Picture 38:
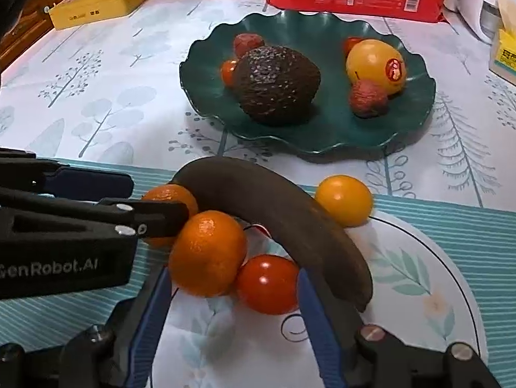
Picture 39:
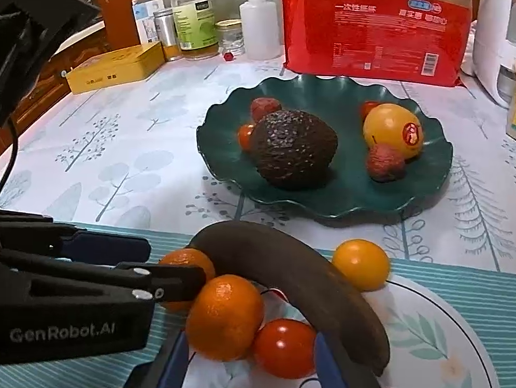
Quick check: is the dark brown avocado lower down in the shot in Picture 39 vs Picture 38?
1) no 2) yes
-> 2
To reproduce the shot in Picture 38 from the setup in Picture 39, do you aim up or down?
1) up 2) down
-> 2
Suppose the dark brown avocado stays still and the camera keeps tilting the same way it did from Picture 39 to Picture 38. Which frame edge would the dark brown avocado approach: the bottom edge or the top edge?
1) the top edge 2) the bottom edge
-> 1
